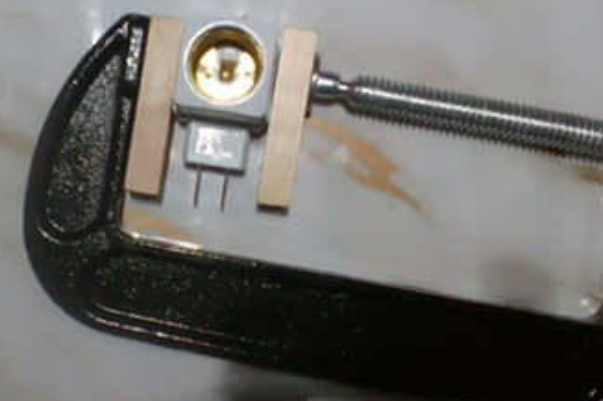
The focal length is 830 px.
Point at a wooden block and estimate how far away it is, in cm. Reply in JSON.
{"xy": [148, 157], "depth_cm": 35.6}
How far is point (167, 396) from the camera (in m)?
0.38
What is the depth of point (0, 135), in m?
0.38
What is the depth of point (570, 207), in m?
0.37
